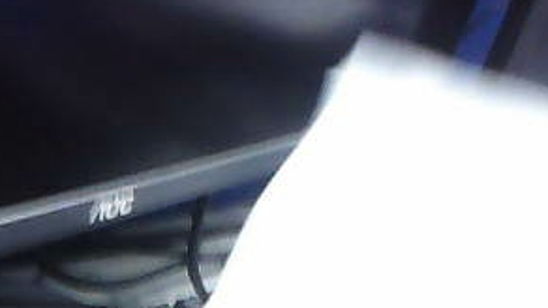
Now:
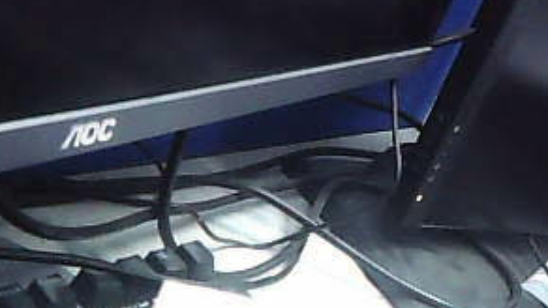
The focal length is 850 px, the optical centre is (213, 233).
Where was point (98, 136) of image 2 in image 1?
[119, 211]
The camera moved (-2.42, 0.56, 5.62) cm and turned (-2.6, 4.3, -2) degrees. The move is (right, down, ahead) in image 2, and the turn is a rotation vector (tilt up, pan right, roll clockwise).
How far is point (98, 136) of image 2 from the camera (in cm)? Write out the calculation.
Same point in image 1: (119, 211)
Lens distortion: small
With the camera's turn undone = (119, 211) rotated by (2.6, -4.3, 2) degrees = (55, 167)
Disparity in x = 55 - 98 = -43 px
Pixels from centre = 55 - 213 = -158 px
Depth = (focal length * move right - pixels from centre * move ahead) / disparity = (850 * (-2.42) - (-158) * 5.62) / (-43) = (-2057 - (-887.96)) / (-43) = -1169.04 / (-43) = 27.2 cm
